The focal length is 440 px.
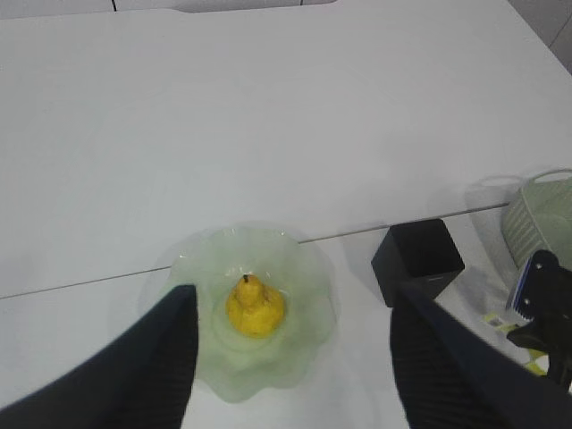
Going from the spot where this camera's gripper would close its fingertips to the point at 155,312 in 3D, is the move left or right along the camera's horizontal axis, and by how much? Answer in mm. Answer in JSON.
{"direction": "left", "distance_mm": 32}

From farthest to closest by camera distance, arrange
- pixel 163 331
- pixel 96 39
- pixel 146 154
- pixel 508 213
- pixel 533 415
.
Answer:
pixel 96 39
pixel 146 154
pixel 508 213
pixel 163 331
pixel 533 415

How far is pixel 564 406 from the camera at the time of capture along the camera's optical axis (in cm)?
6.7

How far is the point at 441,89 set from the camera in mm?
868

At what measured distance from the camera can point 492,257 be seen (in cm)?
66.8

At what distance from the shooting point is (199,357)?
1.765 ft

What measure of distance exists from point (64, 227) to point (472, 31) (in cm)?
90.4

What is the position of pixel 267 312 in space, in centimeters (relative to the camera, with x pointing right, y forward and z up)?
(-2.3, 53.1, -13.6)

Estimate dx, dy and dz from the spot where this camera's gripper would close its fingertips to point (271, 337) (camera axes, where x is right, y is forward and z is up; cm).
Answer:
(-2.2, 45.1, -14.7)

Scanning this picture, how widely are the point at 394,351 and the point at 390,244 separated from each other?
46.2cm

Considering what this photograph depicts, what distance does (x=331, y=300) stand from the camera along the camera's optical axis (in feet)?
1.997

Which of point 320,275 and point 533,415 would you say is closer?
point 533,415

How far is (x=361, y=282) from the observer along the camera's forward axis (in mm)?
628

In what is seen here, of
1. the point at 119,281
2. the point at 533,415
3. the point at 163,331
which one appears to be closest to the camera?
the point at 533,415

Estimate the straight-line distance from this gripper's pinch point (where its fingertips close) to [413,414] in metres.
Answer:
0.037

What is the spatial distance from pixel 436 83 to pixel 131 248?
2.129 feet

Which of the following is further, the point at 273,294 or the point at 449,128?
the point at 449,128

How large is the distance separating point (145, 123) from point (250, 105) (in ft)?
0.620

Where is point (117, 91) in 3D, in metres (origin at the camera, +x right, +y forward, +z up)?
(-0.306, 0.800, 0.195)

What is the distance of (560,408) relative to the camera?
0.066 metres

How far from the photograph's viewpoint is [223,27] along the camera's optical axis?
92.5cm

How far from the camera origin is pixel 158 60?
0.853 meters

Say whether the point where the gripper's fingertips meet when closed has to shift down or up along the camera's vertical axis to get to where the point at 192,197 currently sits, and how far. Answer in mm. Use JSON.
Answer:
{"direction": "up", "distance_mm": 35}

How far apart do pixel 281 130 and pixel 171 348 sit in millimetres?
699

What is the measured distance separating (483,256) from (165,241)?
47.4 centimetres

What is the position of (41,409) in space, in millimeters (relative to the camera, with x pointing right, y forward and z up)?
(-36, 65, -31)

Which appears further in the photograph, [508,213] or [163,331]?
[508,213]
